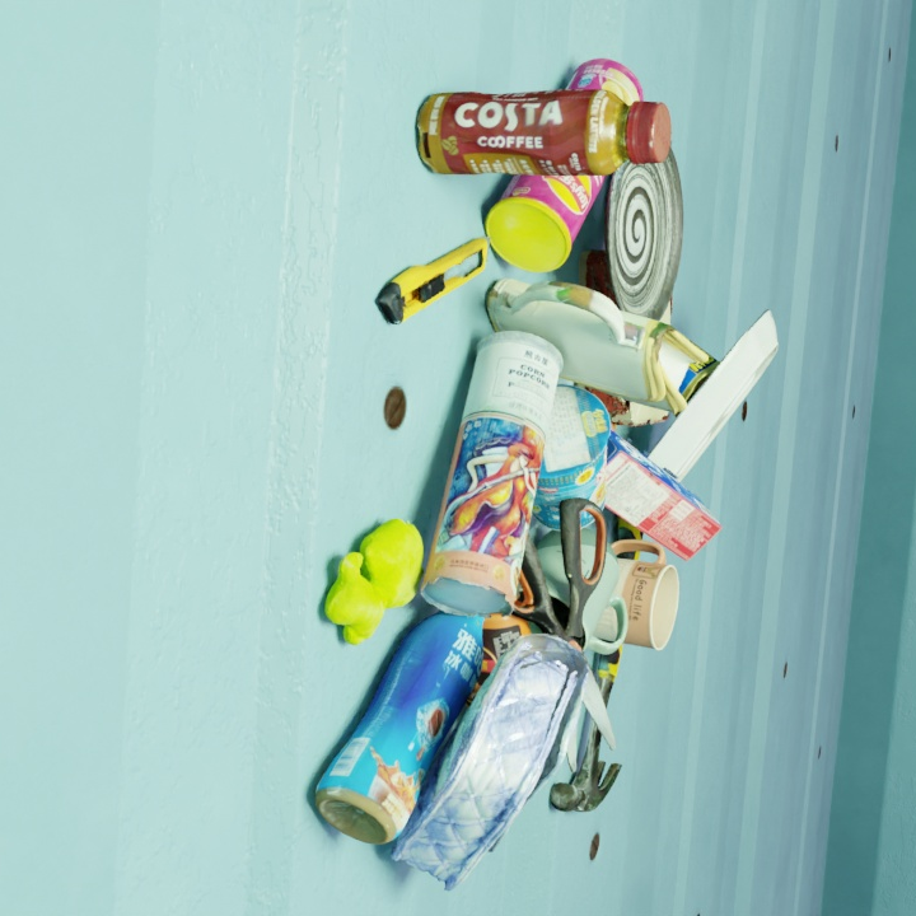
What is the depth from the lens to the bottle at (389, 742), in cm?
84.9
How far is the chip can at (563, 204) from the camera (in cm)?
98.1
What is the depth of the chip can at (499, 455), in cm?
88.3
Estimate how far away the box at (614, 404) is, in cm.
113.2
